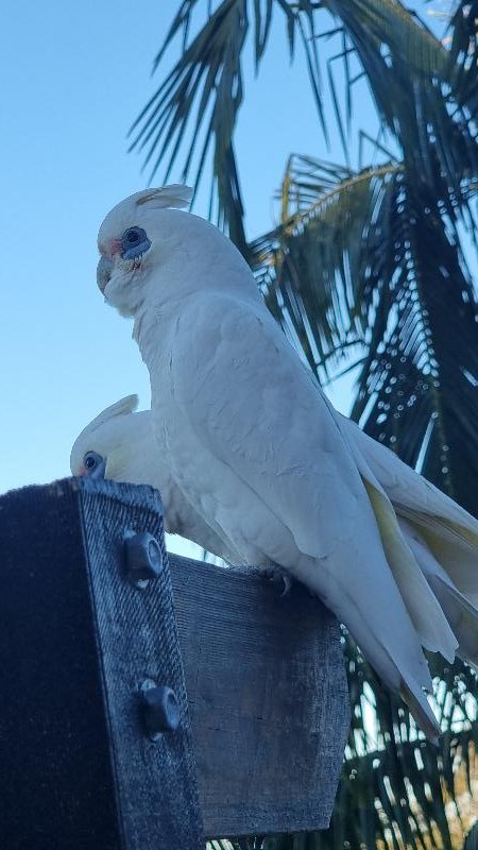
> How far away does the metal bolt at (159,709) sit from the point where this was shot?
82.8 centimeters, roughly.
> Can you tell how far the wooden board at (261,700) is from the camera?
107.4 centimeters.
> Give an estimate of the distance between the wooden board at (261,700) and the metal bolt at (159,709).
Looks like 25.5 centimeters.
> distance from camera to the spot at (197,380)?
It's roughly 136.7 centimeters from the lens.
> How far does the spot at (282,551) lie from the point of view of this shot?
It's roughly 131.5 centimeters from the lens.
> The spot at (265,691) or the spot at (154,288), farther from camera?
Looks like the spot at (154,288).
